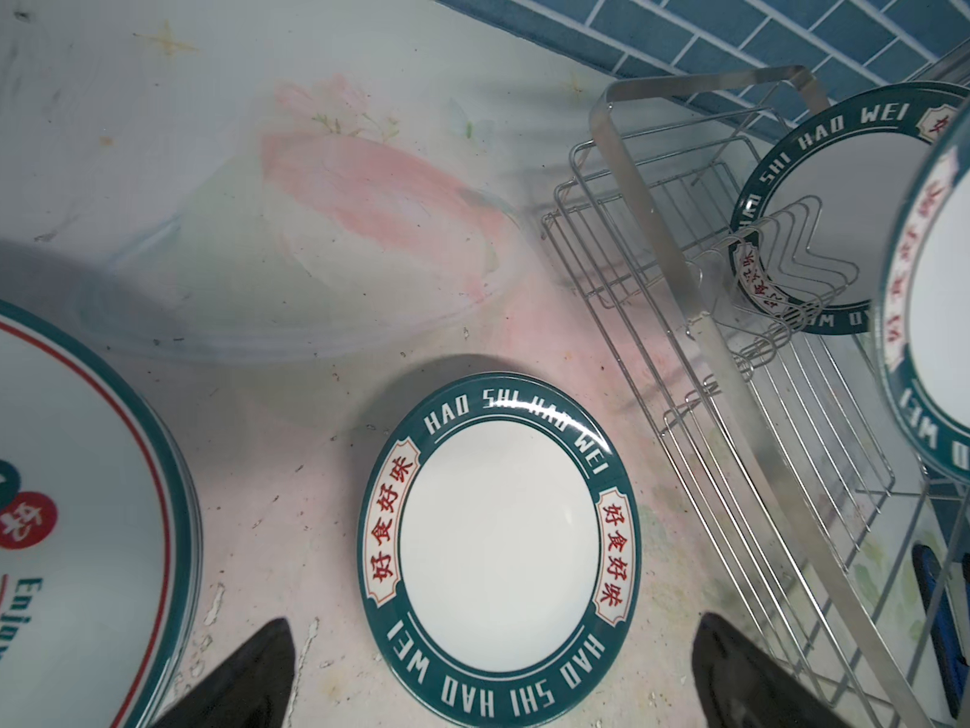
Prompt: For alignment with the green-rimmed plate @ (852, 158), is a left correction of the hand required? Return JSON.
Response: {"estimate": false}

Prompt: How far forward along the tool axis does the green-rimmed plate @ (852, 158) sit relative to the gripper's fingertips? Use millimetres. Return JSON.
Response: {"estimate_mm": 316}

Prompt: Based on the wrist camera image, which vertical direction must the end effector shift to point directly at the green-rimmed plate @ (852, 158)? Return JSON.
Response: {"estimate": "up"}

